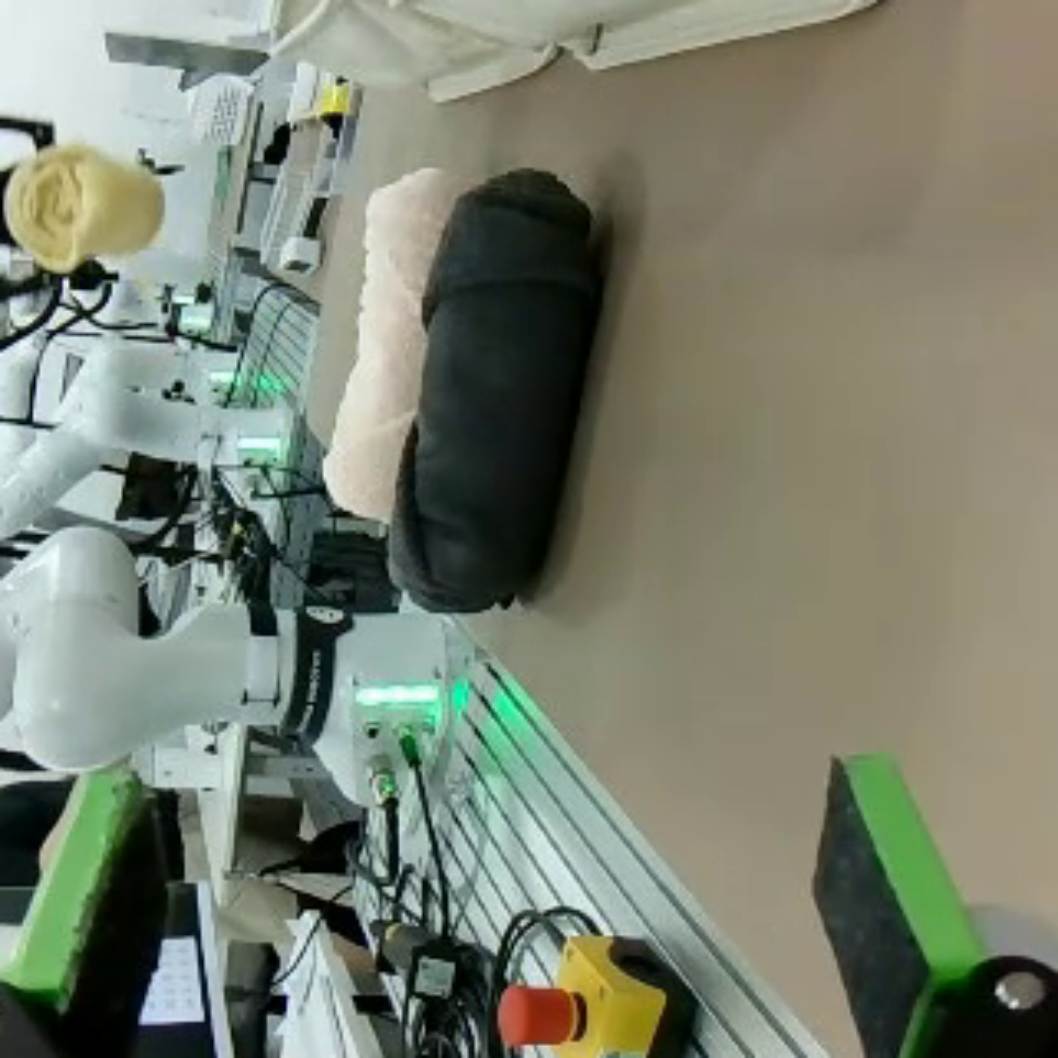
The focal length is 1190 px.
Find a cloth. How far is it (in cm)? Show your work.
Position in the image: (512, 311)
Opposite edges: (452, 610), (537, 173)
Span in pixels = √((537 - 452)² + (610 - 173)²) = 445 px
Real span ≈ 21.3 cm
Depth = focal length × real span / span in pixels = 1190 × 21.3 / 445 = 57.0 cm
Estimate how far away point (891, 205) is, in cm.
36.2
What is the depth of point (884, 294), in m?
0.362
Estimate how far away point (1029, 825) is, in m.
0.274
